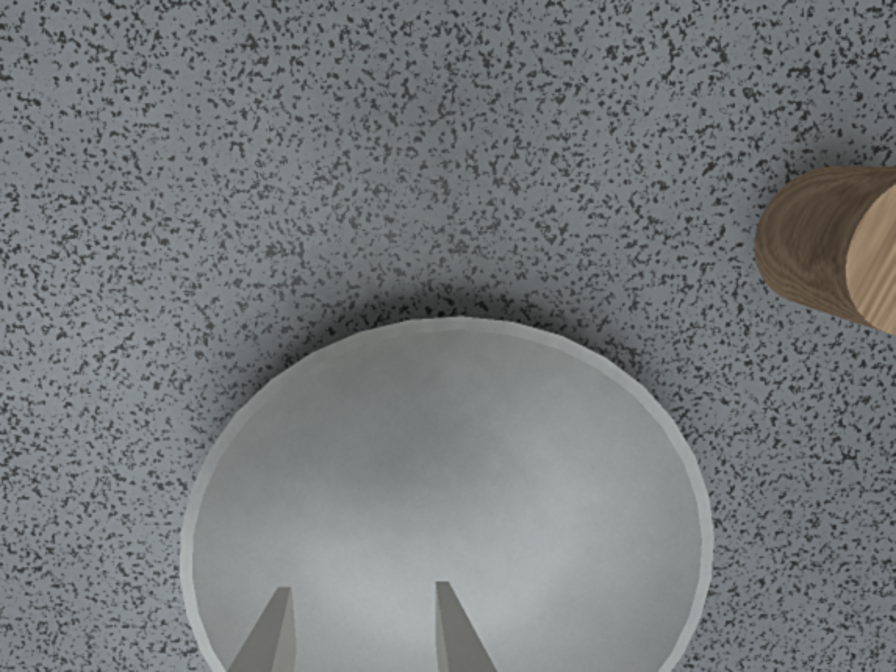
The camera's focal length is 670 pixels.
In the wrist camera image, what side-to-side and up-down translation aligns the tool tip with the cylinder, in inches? Right: 4 inches, up: 3 inches
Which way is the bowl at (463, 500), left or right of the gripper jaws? Right
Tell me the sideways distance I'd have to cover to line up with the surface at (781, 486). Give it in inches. Right: 5 inches
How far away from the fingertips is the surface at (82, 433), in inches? 4 inches
